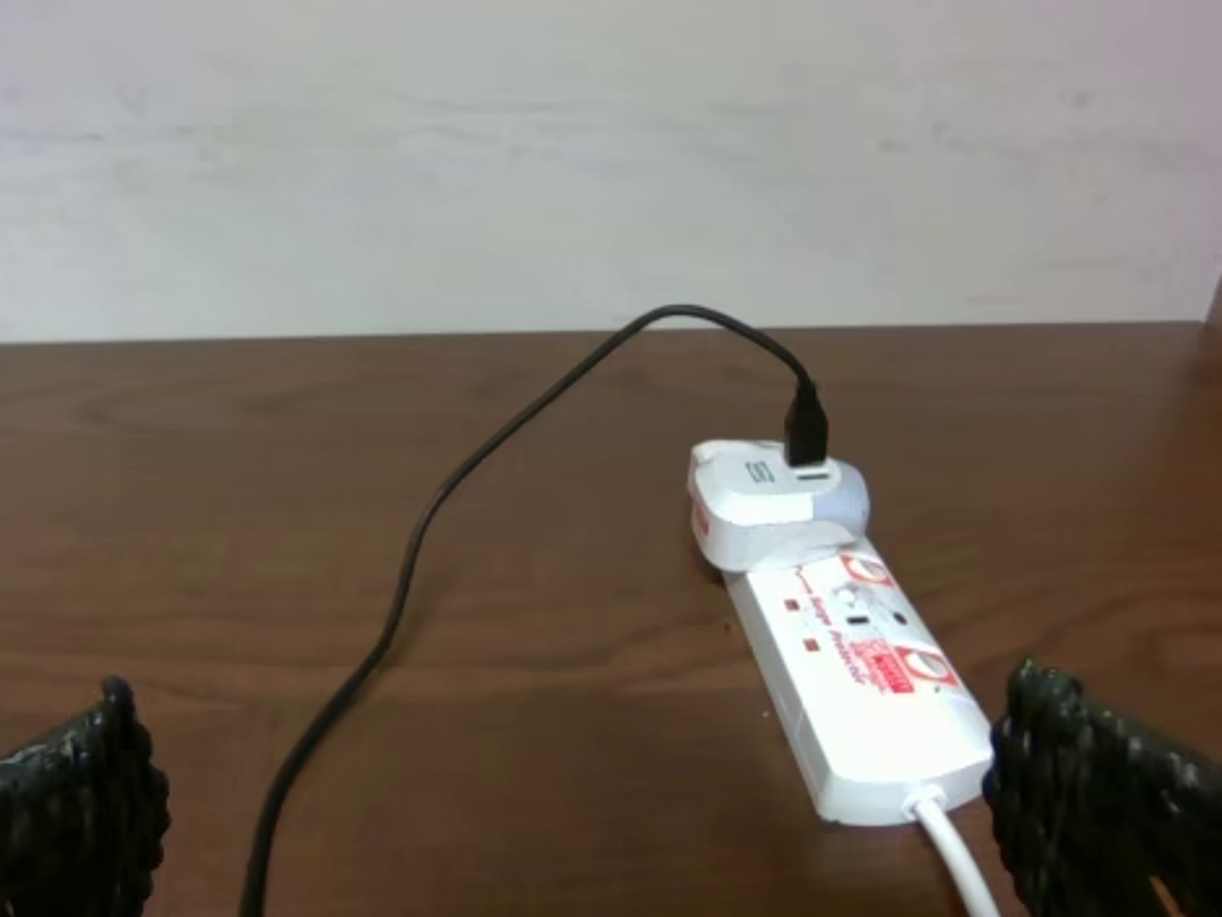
> Edge to edge, how wide is the white adapter block @ (881, 715)?
a: 0.4 inches
b: 1.3 inches
c: 2.4 inches
d: 0.7 inches
c
